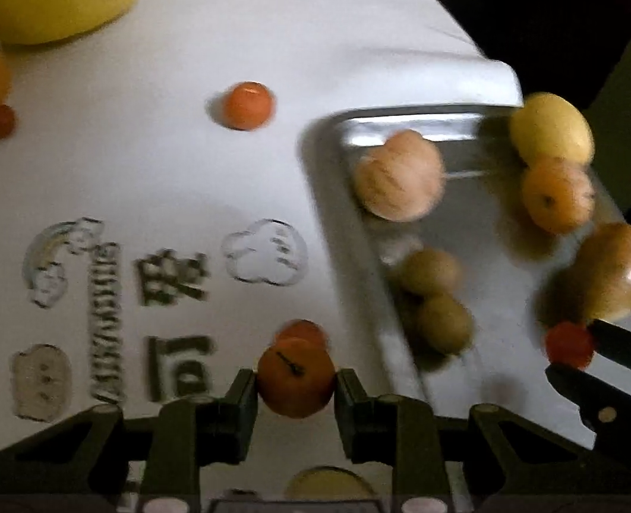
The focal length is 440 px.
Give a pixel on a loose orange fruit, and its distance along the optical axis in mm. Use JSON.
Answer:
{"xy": [249, 104], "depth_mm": 259}

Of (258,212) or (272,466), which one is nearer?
(272,466)

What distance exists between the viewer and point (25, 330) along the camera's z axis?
0.611 feet

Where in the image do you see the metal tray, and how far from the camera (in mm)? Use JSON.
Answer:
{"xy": [487, 242], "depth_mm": 250}

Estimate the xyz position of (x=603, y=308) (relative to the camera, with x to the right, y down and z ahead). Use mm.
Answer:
(154, 26, 197)

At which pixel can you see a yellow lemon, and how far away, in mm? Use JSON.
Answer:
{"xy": [551, 128], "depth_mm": 250}

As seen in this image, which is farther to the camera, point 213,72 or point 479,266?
point 213,72

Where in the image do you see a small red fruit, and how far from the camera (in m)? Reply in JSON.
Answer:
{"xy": [1, 120], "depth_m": 0.239}

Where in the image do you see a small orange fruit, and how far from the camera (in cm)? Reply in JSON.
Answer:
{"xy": [294, 379], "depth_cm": 14.1}

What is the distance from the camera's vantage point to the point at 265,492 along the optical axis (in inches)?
6.56

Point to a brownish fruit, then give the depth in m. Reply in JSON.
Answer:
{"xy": [612, 270], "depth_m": 0.195}

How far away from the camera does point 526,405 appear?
0.199m

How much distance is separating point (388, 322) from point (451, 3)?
2.974ft

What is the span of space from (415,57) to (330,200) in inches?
7.18

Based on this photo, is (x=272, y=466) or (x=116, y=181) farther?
(x=116, y=181)

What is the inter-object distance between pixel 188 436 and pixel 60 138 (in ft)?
0.843

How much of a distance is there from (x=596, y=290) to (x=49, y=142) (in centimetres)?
34.6

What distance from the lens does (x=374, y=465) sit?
17.8 cm

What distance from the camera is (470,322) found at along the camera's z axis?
7.80 inches

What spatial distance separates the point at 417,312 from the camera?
0.718 ft

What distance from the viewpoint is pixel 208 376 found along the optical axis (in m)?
0.191

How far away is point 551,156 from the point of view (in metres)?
0.242

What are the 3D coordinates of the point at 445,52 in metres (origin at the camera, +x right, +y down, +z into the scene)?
(0.122, -0.190, 0.365)
